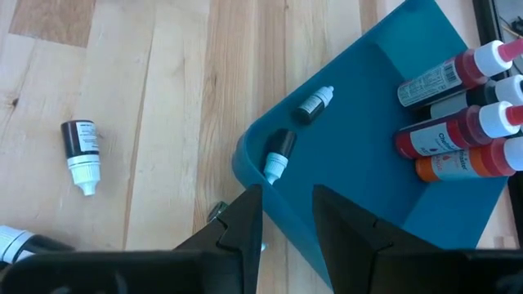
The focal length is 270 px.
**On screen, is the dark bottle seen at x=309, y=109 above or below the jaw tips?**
Above.

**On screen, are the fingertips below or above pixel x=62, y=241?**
Above.

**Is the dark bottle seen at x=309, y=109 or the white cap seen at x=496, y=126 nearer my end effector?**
The dark bottle.

